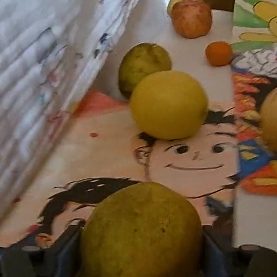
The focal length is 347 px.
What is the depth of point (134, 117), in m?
0.269
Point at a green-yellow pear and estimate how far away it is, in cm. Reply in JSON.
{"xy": [141, 251], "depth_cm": 11.3}
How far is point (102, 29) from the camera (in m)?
0.303
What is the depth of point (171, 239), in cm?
11.7
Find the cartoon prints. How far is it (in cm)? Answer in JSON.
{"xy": [183, 161], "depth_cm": 25.2}
